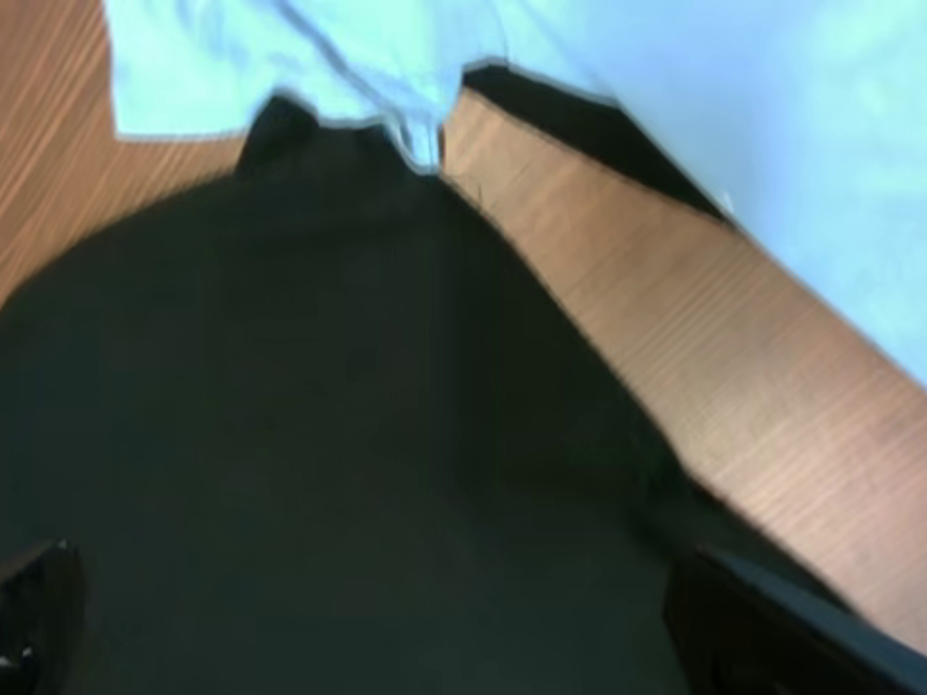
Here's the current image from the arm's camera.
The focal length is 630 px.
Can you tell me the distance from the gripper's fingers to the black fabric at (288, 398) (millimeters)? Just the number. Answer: 254
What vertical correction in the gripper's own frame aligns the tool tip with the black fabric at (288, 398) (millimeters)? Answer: down 98
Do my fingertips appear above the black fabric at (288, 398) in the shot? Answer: no
